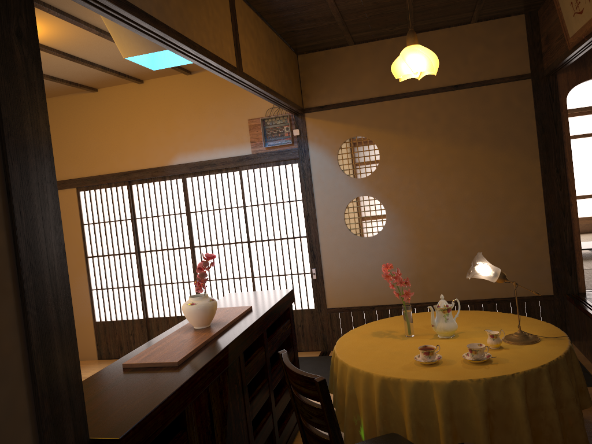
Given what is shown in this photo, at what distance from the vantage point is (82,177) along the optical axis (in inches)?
230

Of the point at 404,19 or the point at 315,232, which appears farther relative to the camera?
the point at 315,232

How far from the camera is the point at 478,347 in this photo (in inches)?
104

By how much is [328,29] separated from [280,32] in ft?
1.42

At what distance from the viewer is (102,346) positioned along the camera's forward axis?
233 inches

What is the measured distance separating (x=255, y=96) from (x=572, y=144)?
9.94 meters

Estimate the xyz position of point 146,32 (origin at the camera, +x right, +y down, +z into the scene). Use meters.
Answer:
(-0.68, -0.80, 2.34)

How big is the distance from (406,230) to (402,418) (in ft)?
8.89

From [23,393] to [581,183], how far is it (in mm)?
13309

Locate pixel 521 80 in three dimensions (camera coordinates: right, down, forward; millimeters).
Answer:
(2075, -1163, 4710)

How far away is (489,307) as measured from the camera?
4874 mm

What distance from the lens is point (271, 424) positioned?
2.95m

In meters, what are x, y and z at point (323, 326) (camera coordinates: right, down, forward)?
(0.28, 1.23, 5.26)

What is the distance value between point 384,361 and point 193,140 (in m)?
3.53

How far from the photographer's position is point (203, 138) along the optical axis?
5.47 meters

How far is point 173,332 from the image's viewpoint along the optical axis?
271 cm

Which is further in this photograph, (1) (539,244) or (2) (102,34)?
(1) (539,244)

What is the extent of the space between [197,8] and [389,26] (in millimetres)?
2389

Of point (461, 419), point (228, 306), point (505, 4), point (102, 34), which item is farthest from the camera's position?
point (505, 4)

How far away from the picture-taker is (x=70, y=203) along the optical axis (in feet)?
19.3

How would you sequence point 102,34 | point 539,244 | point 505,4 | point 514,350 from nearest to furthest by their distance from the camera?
1. point 514,350
2. point 102,34
3. point 505,4
4. point 539,244

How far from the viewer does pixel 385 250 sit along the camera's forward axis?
509 centimetres
